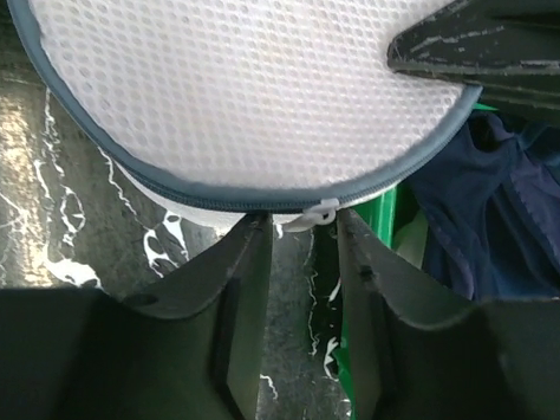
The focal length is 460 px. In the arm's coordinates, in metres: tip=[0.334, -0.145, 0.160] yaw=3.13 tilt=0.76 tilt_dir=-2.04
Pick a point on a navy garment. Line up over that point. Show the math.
Navy garment: pixel (519, 199)
Going straight down, the gripper lands at: (306, 215)
Gap right in the image ≈ 0.194 m
Gap up in the image ≈ -0.041 m, ignoring height (the point only appears above the landing spot because of the viewpoint)
Image right, in the arm's axes = (cos(yaw), sin(yaw)) = (cos(3.13), sin(3.13)) = (-1.000, 0.012)
Image up, in the arm's axes = (-sin(yaw), cos(yaw)) = (-0.012, -1.000)
Move = gap right × image right + gap up × image up = 0.194 × (-1.000, 0.012) + (-0.041) × (-0.012, -1.000) = (-0.194, 0.043) m
Goal = tip + move = (0.334, -0.145) + (-0.194, 0.043) = (0.140, -0.102) m
Length of the move = √((-0.194)² + 0.043²) = 0.199 m
Already lined up (within 0.02 m)? 0.199 ≥ 0.02, so no
